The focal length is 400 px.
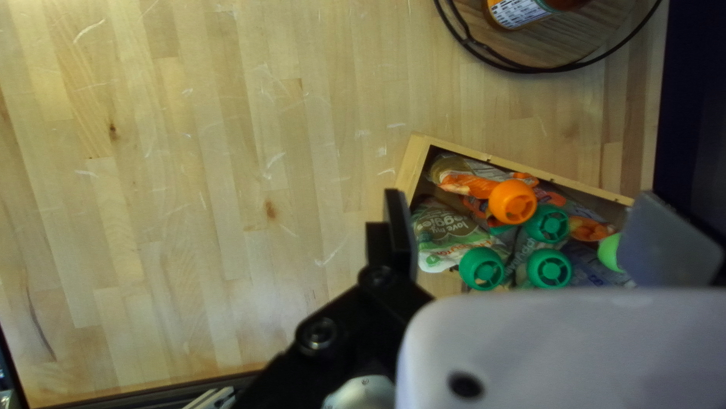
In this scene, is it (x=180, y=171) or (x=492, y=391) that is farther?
(x=180, y=171)

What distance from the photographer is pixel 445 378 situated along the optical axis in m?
0.073

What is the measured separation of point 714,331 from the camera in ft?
0.250

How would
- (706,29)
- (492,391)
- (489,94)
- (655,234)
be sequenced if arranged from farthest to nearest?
(706,29) > (489,94) > (655,234) > (492,391)

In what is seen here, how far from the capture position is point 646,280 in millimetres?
141

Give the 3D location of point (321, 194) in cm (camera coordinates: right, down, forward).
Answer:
(-3.7, -0.4, 44.0)

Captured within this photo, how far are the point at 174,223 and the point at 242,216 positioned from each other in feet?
0.238

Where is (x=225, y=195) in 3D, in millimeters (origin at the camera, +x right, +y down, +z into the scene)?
(-140, -3, 427)

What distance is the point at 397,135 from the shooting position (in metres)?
0.434

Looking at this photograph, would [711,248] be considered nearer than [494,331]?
No

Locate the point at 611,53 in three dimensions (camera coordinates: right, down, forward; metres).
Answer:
(0.266, -0.150, 0.411)

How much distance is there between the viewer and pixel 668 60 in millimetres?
618

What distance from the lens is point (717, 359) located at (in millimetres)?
69

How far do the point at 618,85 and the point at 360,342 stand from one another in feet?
1.591

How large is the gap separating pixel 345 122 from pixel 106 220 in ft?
0.891

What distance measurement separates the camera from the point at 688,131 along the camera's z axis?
1.955 ft

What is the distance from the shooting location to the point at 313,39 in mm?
401

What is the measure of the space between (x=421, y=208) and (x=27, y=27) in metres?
0.409

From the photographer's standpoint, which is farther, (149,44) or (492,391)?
(149,44)

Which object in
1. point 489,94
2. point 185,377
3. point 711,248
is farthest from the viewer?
point 185,377

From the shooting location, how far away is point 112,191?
16.19 inches

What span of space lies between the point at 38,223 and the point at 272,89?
279 millimetres

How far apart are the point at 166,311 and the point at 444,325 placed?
0.444 metres
